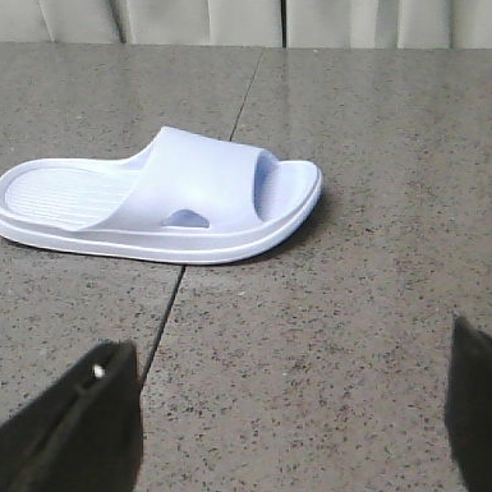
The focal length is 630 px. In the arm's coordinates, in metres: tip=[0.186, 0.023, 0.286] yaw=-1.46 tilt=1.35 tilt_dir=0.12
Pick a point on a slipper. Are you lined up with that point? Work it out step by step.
Slipper: pixel (196, 199)
Going straight down, the gripper lands: below the picture
Gap right in the picture ≈ -0.067 m
Gap up in the picture ≈ 0.271 m
Picture right, in the arm's axes = (cos(yaw), sin(yaw)) = (cos(-1.46), sin(-1.46)) = (0.111, -0.994)
Picture up, in the arm's axes = (-sin(yaw), cos(yaw)) = (0.994, 0.111)
Move = gap right × picture right + gap up × picture up = -0.067 × (0.111, -0.994) + 0.271 × (0.994, 0.111) = (0.262, 0.097) m
New position = tip + move = (0.186, 0.023) + (0.262, 0.097) = (0.448, 0.120) m
Distance to move = √(0.262² + 0.097²) = 0.279 m
Lined up (within 0.02 m)? 0.279 ≥ 0.02, so no
